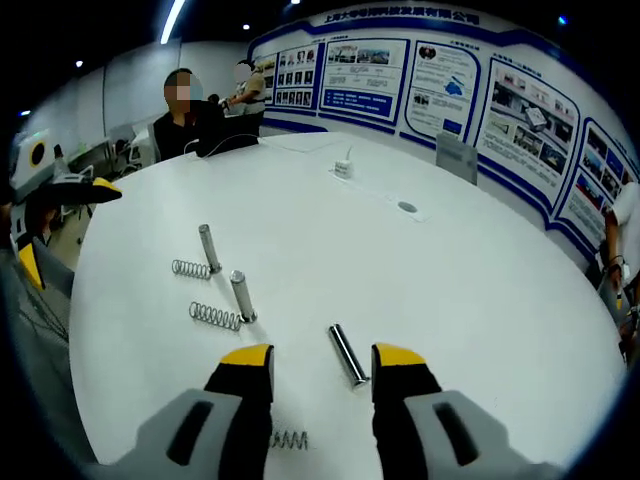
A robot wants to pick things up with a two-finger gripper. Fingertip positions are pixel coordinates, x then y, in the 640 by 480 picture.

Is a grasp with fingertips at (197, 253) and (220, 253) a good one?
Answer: Yes

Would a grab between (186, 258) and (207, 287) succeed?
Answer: No

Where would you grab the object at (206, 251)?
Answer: [[199, 259], [221, 243]]

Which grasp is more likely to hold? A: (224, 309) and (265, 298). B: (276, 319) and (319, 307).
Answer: A

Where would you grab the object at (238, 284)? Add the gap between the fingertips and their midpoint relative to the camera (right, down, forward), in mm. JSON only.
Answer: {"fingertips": [[236, 320], [250, 282]], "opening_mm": 40, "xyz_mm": [-66, 44, 160]}

